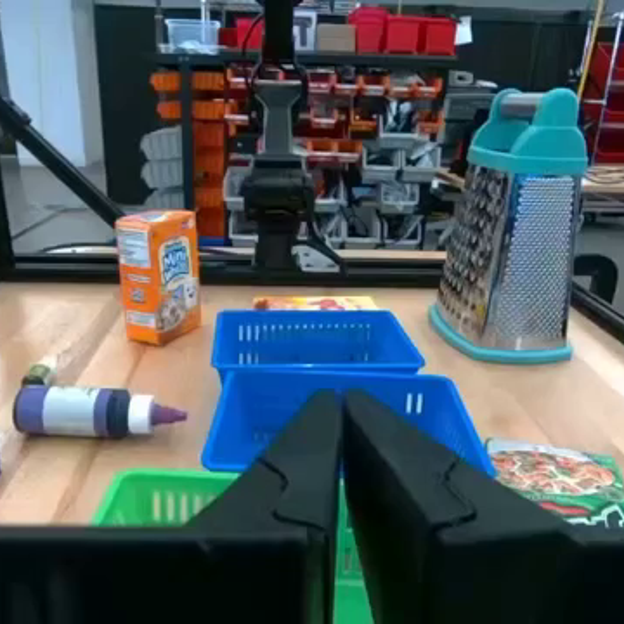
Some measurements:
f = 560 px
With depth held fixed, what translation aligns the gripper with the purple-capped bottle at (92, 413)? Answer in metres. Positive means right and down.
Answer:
[-0.14, 0.15]
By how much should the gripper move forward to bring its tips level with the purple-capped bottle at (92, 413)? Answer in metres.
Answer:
0.24
